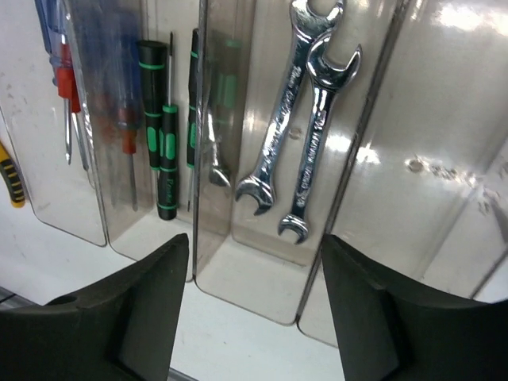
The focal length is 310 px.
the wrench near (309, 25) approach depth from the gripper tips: 10 centimeters
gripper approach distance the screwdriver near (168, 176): 10 centimeters
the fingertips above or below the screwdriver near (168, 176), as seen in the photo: Below
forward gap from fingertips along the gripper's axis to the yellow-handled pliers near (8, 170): 16 centimeters
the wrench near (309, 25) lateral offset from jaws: Right by 3 centimeters
